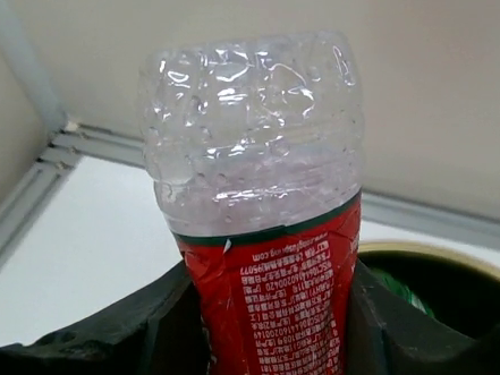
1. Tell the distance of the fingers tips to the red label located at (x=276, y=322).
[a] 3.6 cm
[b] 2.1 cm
[a] 3.6 cm
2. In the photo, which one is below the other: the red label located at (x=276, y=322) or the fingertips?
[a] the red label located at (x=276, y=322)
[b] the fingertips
[a] the red label located at (x=276, y=322)
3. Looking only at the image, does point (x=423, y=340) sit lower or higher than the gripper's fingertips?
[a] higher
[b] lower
[b] lower
